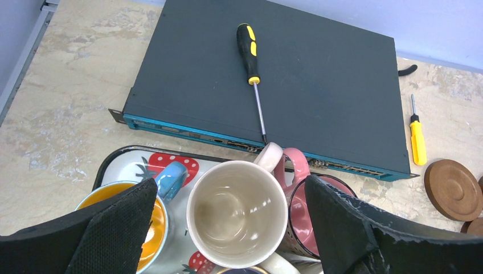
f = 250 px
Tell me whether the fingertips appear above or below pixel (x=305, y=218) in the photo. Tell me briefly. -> The fingertips appear above pixel (x=305, y=218) in the photo.
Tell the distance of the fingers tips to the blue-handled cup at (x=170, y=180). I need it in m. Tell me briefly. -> About 0.128 m from the blue-handled cup at (x=170, y=180).
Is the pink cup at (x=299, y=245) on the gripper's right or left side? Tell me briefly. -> The pink cup at (x=299, y=245)? right.
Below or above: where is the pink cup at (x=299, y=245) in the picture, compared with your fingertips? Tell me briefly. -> In the picture, the pink cup at (x=299, y=245) is below the fingertips.
